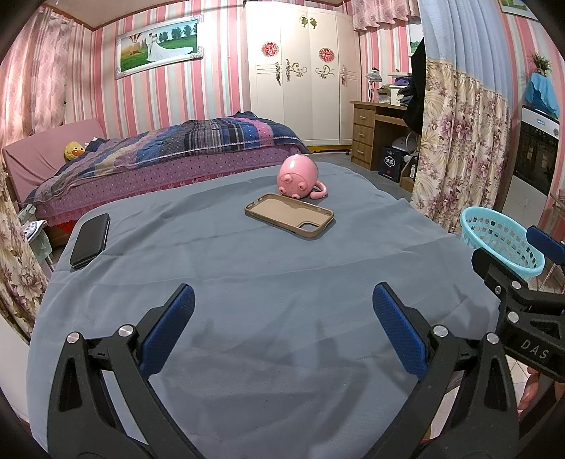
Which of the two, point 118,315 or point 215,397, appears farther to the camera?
point 118,315

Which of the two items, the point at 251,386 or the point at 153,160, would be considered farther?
the point at 153,160

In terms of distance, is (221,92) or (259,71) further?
(221,92)

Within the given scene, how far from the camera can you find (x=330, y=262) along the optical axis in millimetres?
270

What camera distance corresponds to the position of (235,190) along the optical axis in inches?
17.45

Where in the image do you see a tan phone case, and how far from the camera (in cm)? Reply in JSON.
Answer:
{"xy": [290, 215], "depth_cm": 36.8}

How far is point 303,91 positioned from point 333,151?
36.58 inches

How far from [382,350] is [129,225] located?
44.8 centimetres

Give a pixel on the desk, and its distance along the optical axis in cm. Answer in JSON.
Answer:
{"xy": [247, 282], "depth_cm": 24.6}

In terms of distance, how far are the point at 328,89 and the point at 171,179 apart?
234.9cm

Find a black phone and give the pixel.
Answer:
[90, 240]

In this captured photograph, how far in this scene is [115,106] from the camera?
6.876 feet

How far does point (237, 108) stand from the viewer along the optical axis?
2785 mm

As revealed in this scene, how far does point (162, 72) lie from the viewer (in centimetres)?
213.8

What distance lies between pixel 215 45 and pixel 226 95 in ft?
2.724

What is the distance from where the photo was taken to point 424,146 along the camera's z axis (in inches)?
30.78

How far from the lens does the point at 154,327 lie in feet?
0.217

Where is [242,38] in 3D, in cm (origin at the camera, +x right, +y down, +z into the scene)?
(-54.6, -257.9, 216.6)

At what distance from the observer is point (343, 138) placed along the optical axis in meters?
2.837

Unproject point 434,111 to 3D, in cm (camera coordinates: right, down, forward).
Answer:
(65.6, -48.8, 67.8)
